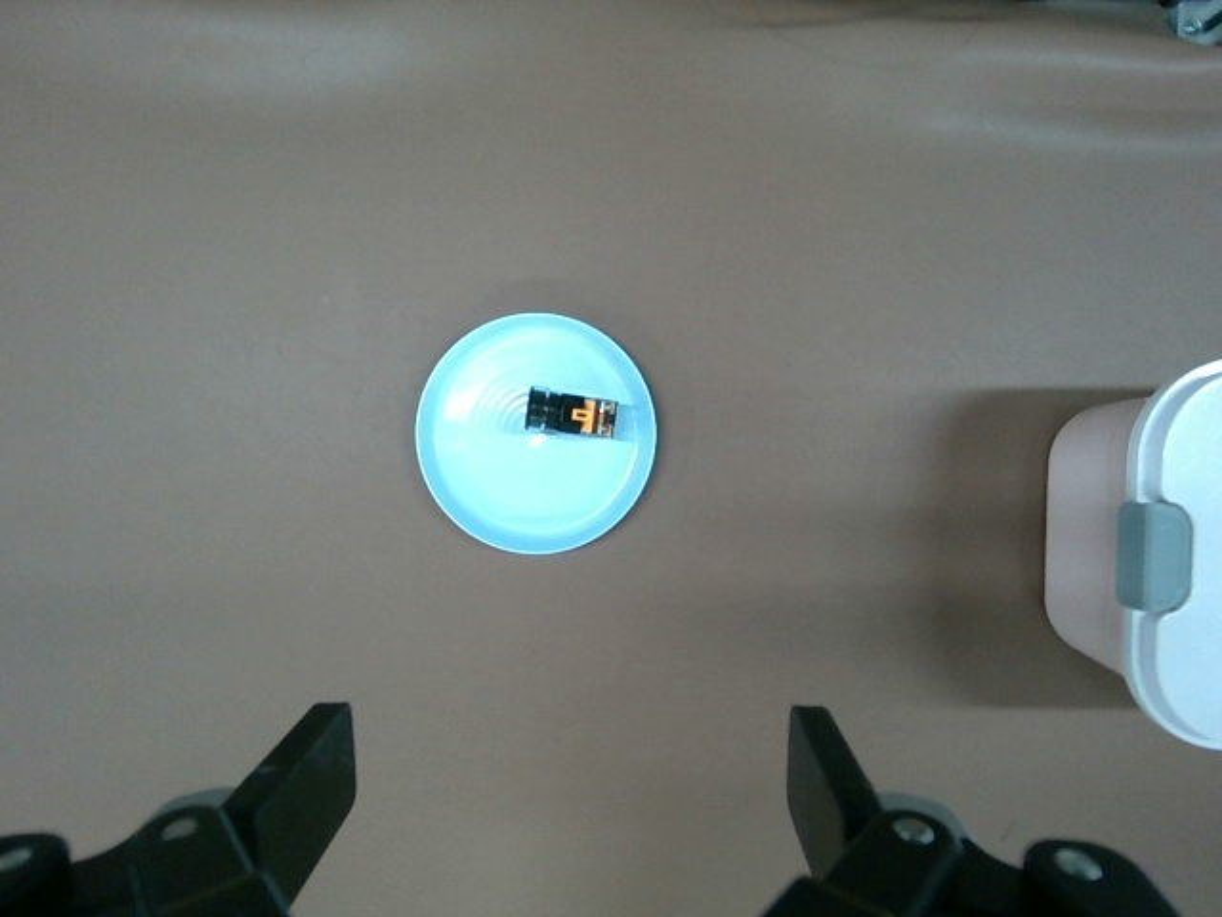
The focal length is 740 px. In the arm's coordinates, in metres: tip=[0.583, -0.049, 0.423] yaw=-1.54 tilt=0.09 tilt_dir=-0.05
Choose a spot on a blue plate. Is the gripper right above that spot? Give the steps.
Blue plate: pixel (527, 491)
Spot straight below the gripper: (601, 544)
Error right in the picture ≈ -0.057 m
Error up in the picture ≈ 0.044 m
Picture right, in the arm's axes = (cos(yaw), sin(yaw)) = (cos(-1.54), sin(-1.54)) = (0.031, -1.000)
Picture up, in the arm's axes = (-sin(yaw), cos(yaw)) = (1.000, 0.031)
Move = error right × picture right + error up × picture up = -0.057 × (0.031, -1.000) + 0.044 × (1.000, 0.031) = (0.042, 0.058) m
Target = tip + move = (0.583, -0.049) + (0.042, 0.058) = (0.625, 0.009) m
Distance to move = √(0.042² + 0.058²) = 0.072 m
Lined up (within 0.02 m)? 0.072 ≥ 0.02, so no
